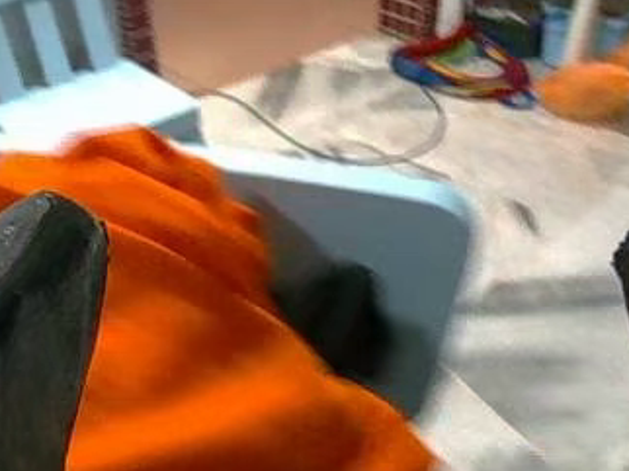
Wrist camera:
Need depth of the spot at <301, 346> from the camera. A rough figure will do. roughly 33cm
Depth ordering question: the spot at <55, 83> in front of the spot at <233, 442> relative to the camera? no
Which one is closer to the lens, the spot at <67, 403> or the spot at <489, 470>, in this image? the spot at <67, 403>
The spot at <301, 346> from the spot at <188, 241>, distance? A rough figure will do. roughly 7cm
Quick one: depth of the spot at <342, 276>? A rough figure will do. roughly 42cm
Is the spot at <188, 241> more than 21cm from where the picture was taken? yes
